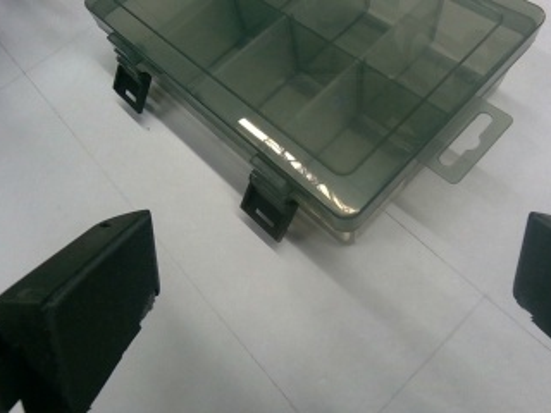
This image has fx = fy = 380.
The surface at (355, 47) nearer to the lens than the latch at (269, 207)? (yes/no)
No.
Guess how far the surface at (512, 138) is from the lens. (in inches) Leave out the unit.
7.3
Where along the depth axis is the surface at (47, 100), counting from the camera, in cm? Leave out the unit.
25.7
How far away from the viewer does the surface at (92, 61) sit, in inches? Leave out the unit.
10.4
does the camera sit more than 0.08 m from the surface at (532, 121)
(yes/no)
Yes.
